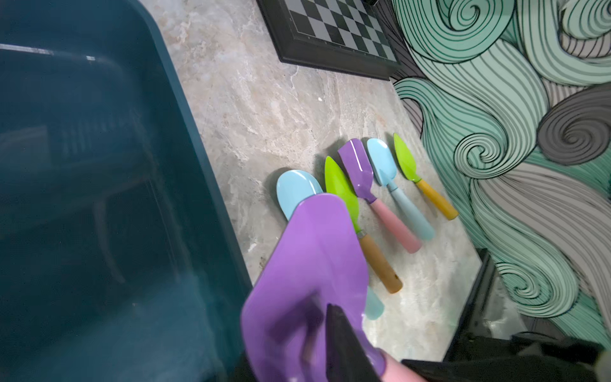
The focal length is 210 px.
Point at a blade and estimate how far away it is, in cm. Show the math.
Location: (404, 154)
Opposite edges: (394, 134), (415, 181)
Size in pixels = √((415 − 394)² + (181 − 134)²) = 51 px
Actual size ≈ 10.7 cm
Depth = focal length × actual size ÷ size in pixels = 210 × 10.7 ÷ 51 = 44.1 cm
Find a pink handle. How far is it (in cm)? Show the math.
Location: (395, 226)
Opposite edges: (373, 202), (417, 250)
Size in pixels = √((417 − 373)² + (250 − 202)²) = 65 px
Actual size ≈ 9.9 cm
Depth = focal length × actual size ÷ size in pixels = 210 × 9.9 ÷ 65 = 32.0 cm
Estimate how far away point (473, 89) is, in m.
0.518
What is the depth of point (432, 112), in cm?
58.8
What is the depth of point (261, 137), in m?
0.272
